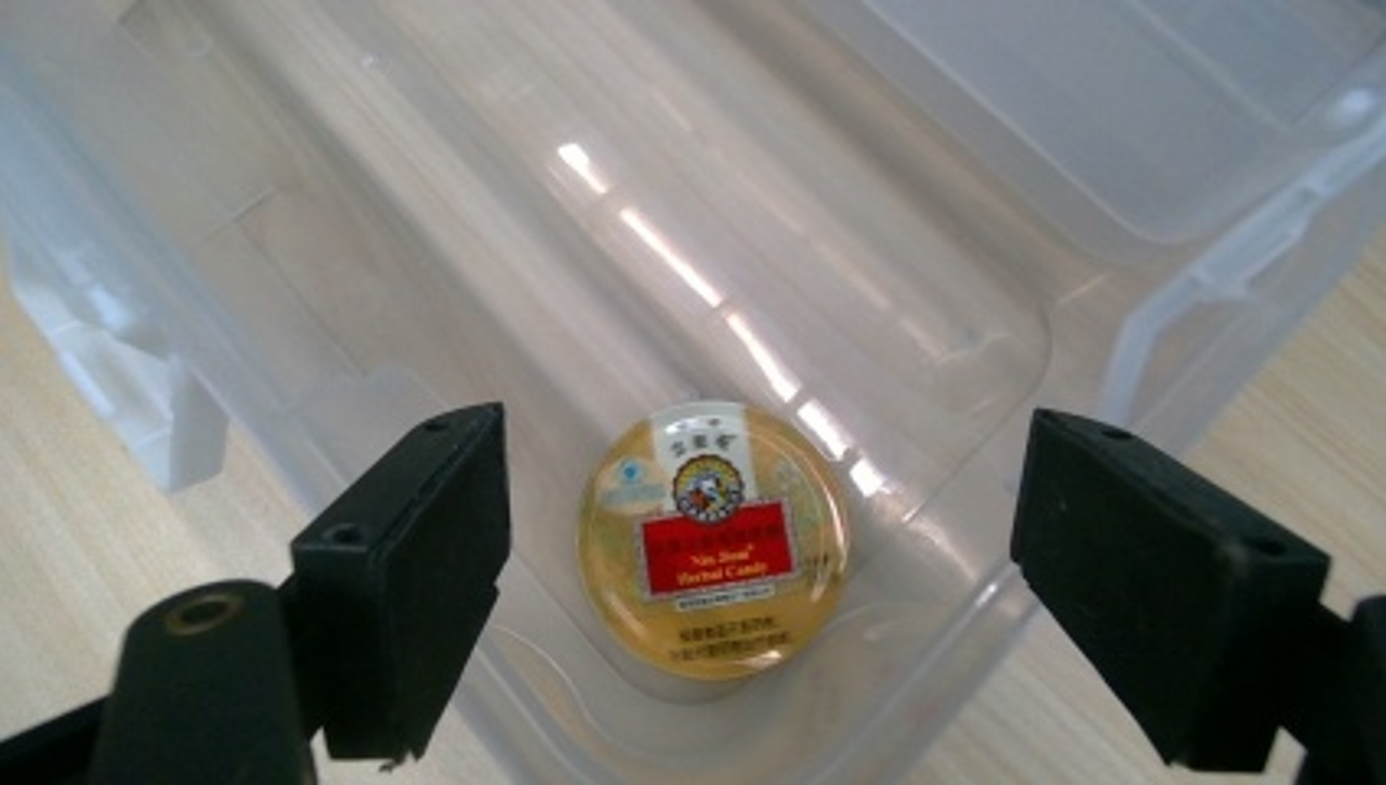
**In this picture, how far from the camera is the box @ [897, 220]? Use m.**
0.239 m

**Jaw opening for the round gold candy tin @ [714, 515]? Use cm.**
6.7 cm

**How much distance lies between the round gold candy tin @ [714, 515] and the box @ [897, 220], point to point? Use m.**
0.126 m

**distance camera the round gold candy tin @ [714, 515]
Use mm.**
174 mm

